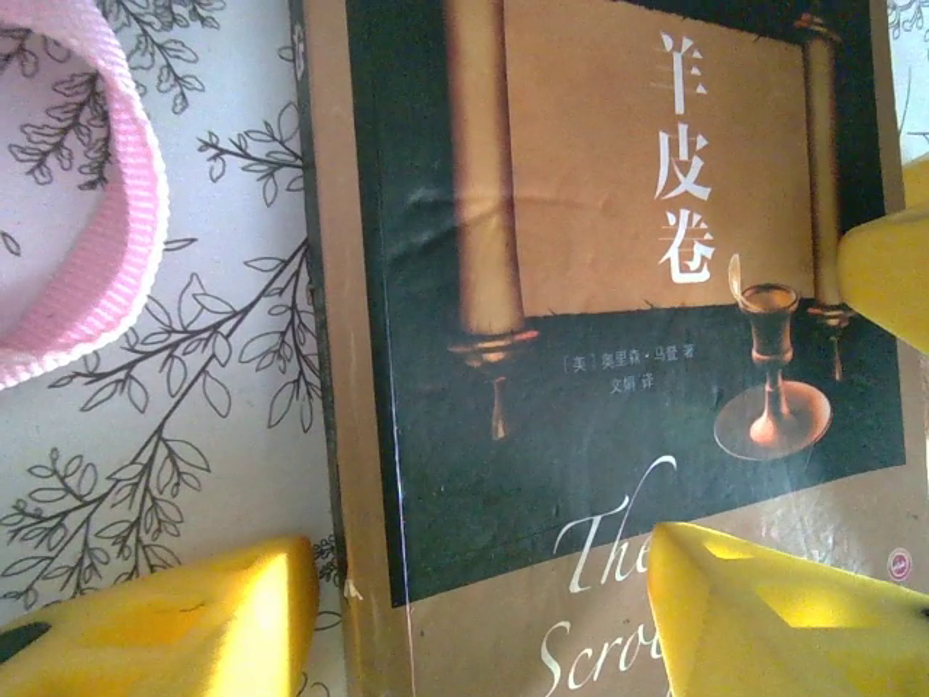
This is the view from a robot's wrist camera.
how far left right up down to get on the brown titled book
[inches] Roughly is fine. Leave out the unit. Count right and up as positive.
(1, 2)
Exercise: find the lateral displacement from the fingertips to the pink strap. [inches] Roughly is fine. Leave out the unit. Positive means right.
-2
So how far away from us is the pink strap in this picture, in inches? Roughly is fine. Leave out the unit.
3
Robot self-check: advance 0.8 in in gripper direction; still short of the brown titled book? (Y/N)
Y.
